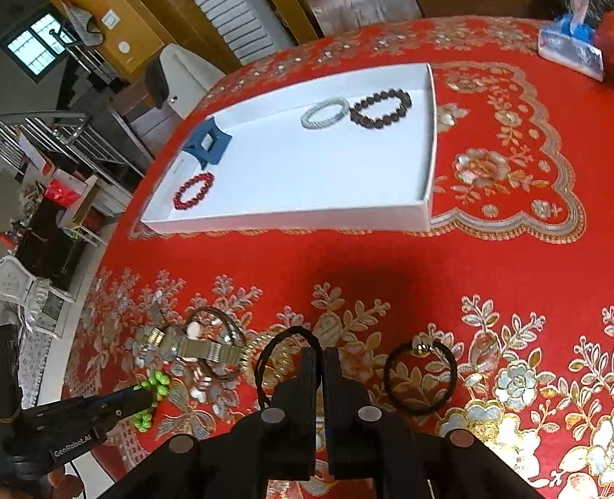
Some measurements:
Is the camera more than 9 centimeters away from the point at (523, 259)? Reply YES or NO.
=> YES.
Estimate depth: the point at (411, 160).
=> 23.5 centimeters.
Determine the additional camera distance of the point at (242, 194) over the point at (501, 439).
=> 20.2 centimeters.
Depth comparison between the point at (218, 284) and the point at (394, 247): which is farther?
=> The point at (218, 284).
